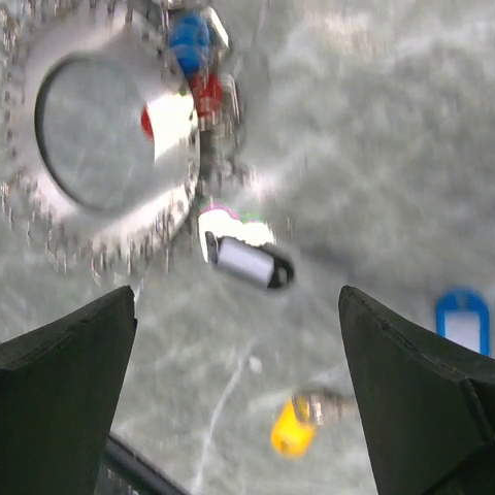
- the yellow-tagged key left/right of gripper: right
- the yellow-tagged key range from camera: 240 mm
